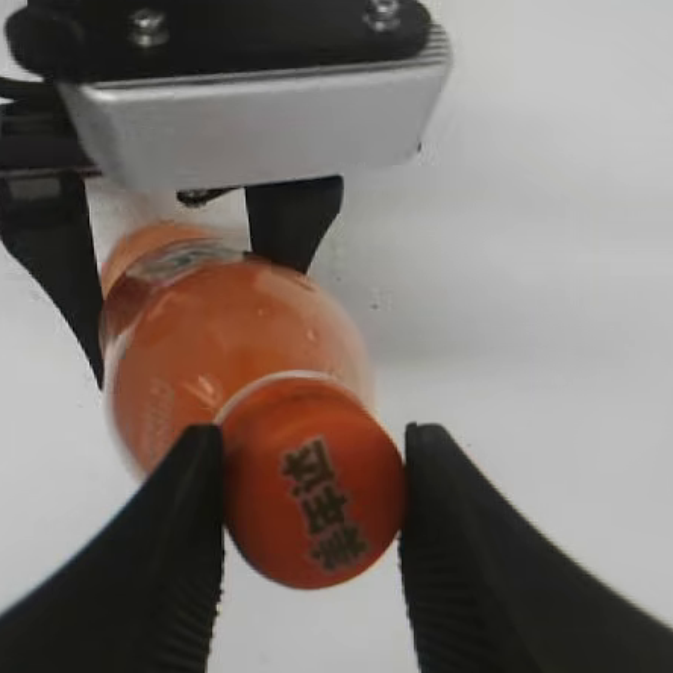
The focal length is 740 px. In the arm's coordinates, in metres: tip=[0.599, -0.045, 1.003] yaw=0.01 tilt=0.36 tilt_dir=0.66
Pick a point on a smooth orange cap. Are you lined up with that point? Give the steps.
Smooth orange cap: at (319, 505)
Going straight down, the gripper lands at: (316, 487)
Error right in the image: about -0.003 m
Error up in the image: about 0.003 m
Image right, in the arm's axes = (cos(yaw), sin(yaw)) = (cos(0.01), sin(0.01)) = (1.000, 0.010)
Image up, in the arm's axes = (-sin(yaw), cos(yaw)) = (-0.010, 1.000)
Move = error right * image right + error up * image up = -0.003 * (1.000, 0.010) + 0.003 * (-0.010, 1.000) = (-0.003, 0.003) m
Target = tip + move = (0.599, -0.045) + (-0.003, 0.003) = (0.596, -0.042) m
Distance to move = sqrt((-0.003)^2 + 0.003^2) = 0.004 m
Lined up (within 0.02 m)? 0.004 < 0.02, so yes
